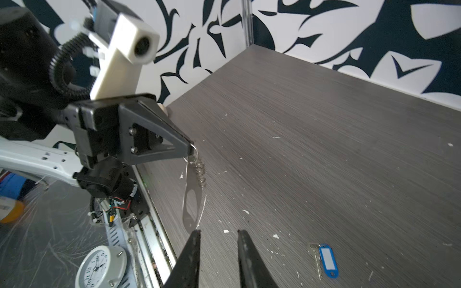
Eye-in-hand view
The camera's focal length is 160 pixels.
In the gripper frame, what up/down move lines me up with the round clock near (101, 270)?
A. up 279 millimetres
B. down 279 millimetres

B

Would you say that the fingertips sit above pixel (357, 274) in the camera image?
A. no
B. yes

B

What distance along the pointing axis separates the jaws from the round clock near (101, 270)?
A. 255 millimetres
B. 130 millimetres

B

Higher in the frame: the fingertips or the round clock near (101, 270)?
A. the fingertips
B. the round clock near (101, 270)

A

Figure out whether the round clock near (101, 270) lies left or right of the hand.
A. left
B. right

A

